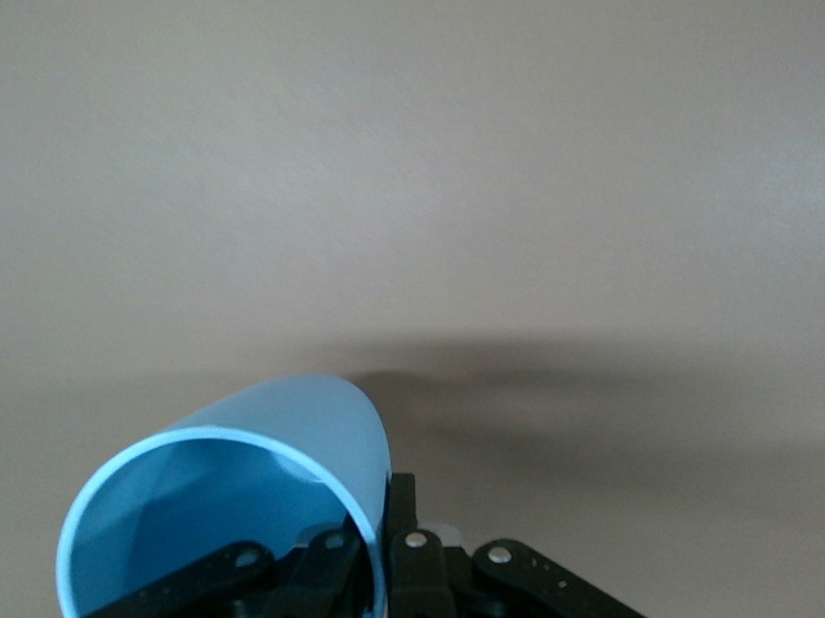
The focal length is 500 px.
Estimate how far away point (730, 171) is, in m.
0.259
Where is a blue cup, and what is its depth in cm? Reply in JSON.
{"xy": [267, 466], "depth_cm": 19.8}
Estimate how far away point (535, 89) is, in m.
0.249
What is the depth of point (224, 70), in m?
0.246
